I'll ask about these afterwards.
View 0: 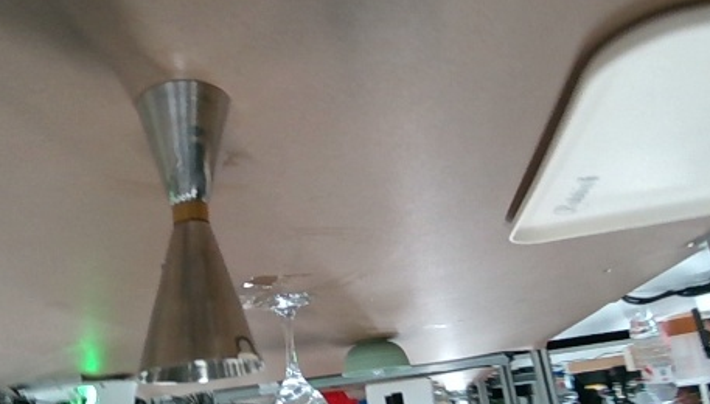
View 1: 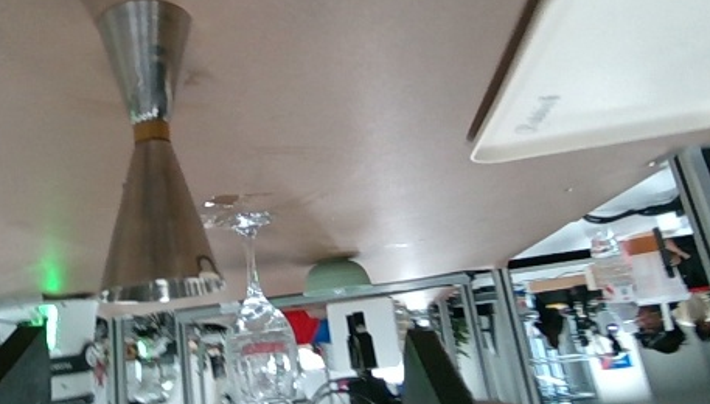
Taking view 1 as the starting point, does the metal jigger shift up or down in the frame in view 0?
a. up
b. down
b.
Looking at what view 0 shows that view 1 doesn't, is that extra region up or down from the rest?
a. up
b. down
a.
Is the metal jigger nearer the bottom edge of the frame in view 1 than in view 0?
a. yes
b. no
b.
